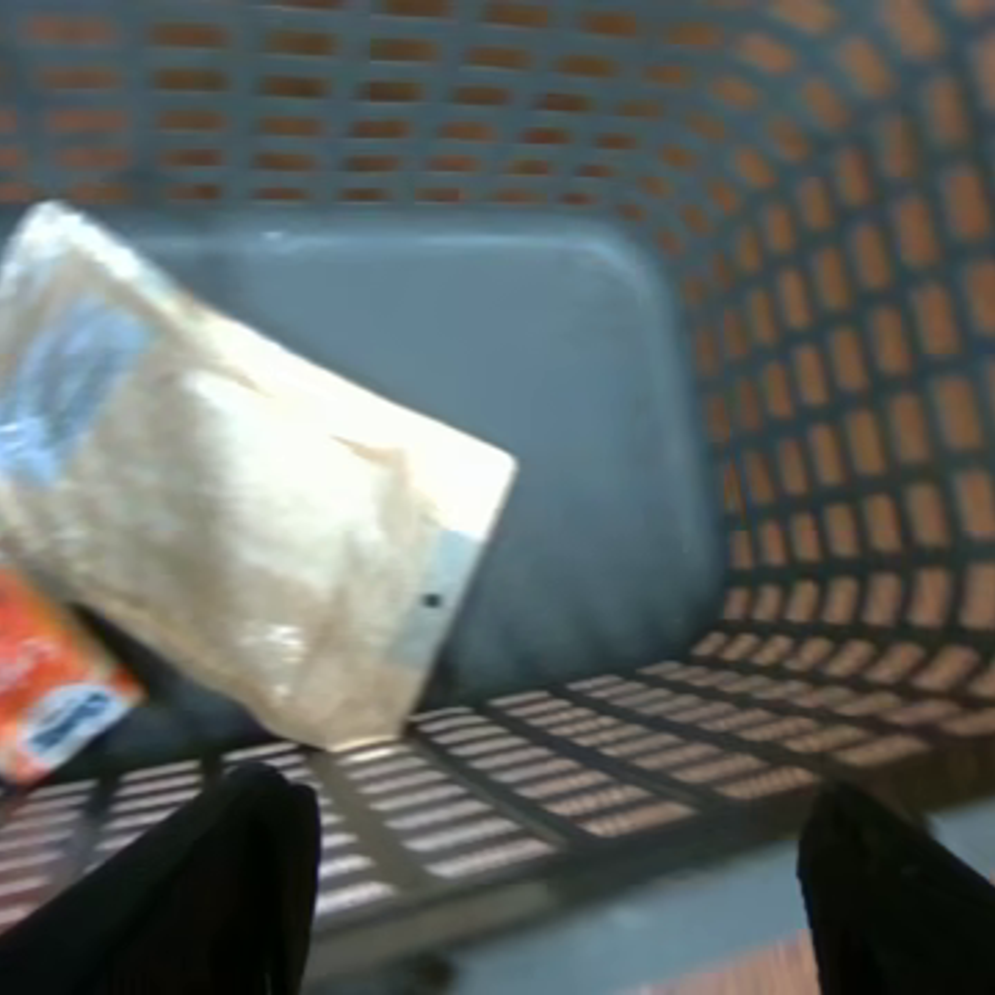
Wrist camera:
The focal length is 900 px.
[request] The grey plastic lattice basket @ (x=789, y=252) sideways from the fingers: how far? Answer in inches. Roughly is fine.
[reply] right by 4 inches
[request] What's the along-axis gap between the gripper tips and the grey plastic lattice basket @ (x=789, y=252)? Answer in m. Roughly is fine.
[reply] 0.32 meters
